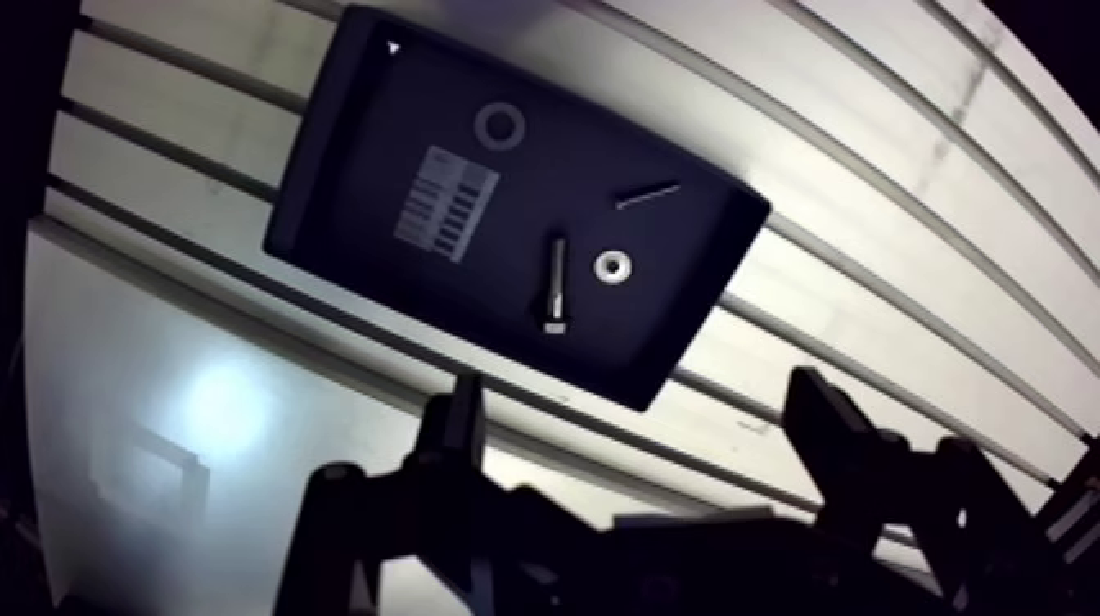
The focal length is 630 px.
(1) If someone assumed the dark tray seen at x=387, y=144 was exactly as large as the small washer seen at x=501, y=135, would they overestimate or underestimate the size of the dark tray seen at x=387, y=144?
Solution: underestimate
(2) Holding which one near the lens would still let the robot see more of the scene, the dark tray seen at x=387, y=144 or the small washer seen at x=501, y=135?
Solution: the small washer
